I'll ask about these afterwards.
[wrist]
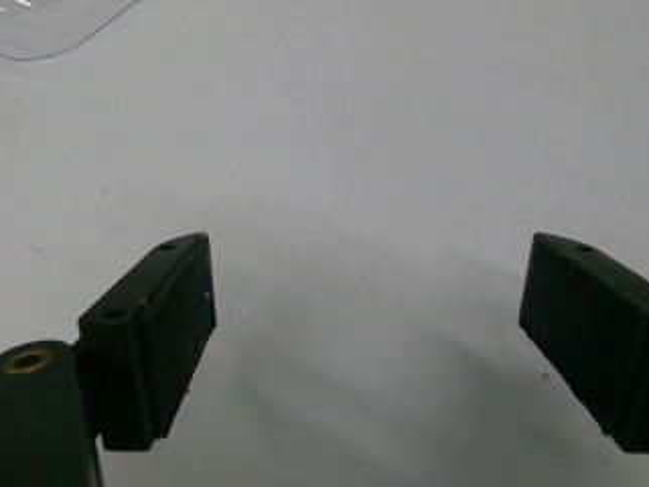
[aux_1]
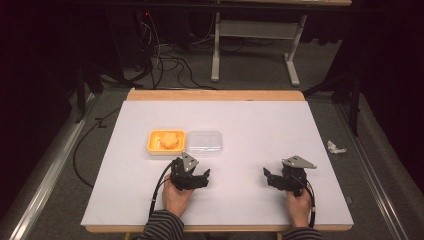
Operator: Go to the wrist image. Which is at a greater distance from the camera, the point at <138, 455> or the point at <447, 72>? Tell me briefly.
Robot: The point at <447, 72>, I'd say.
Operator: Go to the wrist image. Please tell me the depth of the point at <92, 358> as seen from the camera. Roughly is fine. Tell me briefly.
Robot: 62 millimeters or so.
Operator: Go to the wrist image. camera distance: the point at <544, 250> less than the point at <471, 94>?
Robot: Yes
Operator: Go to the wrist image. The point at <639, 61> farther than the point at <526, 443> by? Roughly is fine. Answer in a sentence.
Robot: It's 90 millimeters deeper.
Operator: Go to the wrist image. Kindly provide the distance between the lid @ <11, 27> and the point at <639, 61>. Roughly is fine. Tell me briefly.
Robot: ~297 millimeters
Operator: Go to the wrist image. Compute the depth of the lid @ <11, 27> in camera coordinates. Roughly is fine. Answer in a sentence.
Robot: It's about 211 millimeters away.
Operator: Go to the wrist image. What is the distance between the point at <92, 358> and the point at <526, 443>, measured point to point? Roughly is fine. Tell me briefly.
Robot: Close to 102 millimeters.
